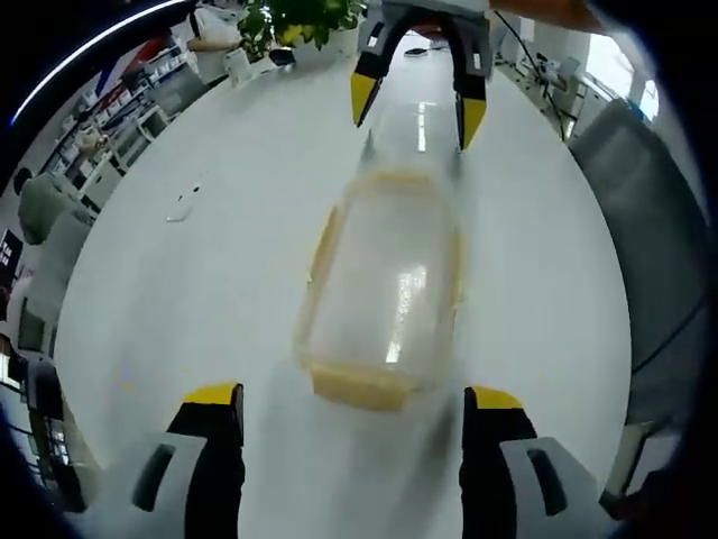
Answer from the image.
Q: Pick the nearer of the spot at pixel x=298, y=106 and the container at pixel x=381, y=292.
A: container at pixel x=381, y=292
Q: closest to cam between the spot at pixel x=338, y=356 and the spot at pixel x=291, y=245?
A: spot at pixel x=338, y=356
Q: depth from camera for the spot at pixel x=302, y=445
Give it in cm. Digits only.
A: 13.6
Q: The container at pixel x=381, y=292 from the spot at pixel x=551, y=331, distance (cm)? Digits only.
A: 14.9
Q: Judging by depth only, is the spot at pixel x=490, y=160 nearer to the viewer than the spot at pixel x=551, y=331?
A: No.
